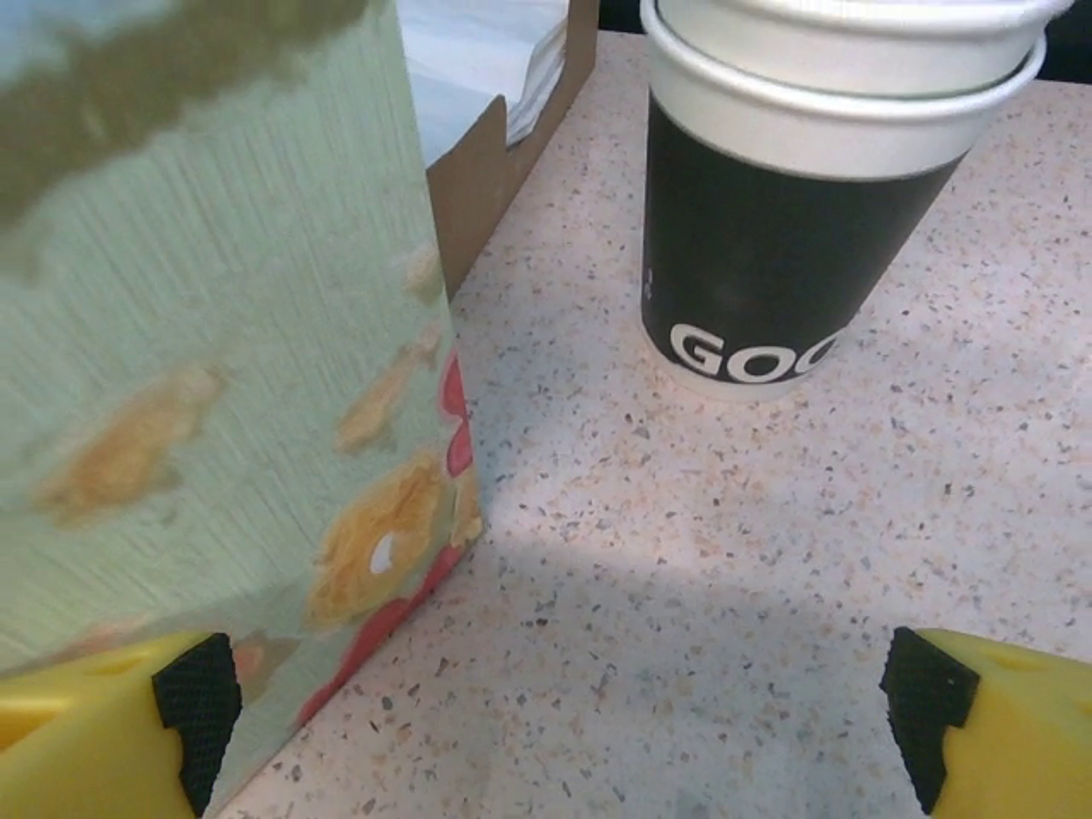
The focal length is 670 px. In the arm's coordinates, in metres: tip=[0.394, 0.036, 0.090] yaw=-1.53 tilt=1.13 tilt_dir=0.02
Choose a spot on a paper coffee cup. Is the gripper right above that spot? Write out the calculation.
Paper coffee cup: at (787, 195)
Going straight down, the gripper lands at: (546, 776)
Gap right in the image ≈ 0.053 m
Gap up in the image ≈ 0.103 m
Image right, in the arm's axes = (cos(yaw), sin(yaw)) = (cos(-1.53), sin(-1.53)) = (0.041, -0.999)
Image up, in the arm's axes = (-sin(yaw), cos(yaw)) = (0.999, 0.041)
Move = gap right · image right + gap up · image up = 0.053 · (0.041, -0.999) + 0.103 · (0.999, 0.041) = (0.105, -0.049) m
Target = tip + move = (0.394, 0.036) + (0.105, -0.049) = (0.499, -0.013) m
Distance to move = √(0.105² + (-0.049)²) = 0.116 m
Lined up (within 0.02 m)? 0.116 ≥ 0.02, so no
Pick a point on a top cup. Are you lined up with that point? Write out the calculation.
Top cup: at (840, 46)
Going straight down, the gripper lands at: (546, 776)
Gap right in the image ≈ 0.053 m
Gap up in the image ≈ 0.101 m
Image right, in the arm's axes = (cos(yaw), sin(yaw)) = (cos(-1.53), sin(-1.53)) = (0.041, -0.999)
Image up, in the arm's axes = (-sin(yaw), cos(yaw)) = (0.999, 0.041)
Move = gap right · image right + gap up · image up = 0.053 · (0.041, -0.999) + 0.101 · (0.999, 0.041) = (0.103, -0.049) m
Target = tip + move = (0.394, 0.036) + (0.103, -0.049) = (0.497, -0.013) m
Distance to move = √(0.103² + (-0.049)²) = 0.114 m
Lined up (within 0.02 m)? 0.114 ≥ 0.02, so no
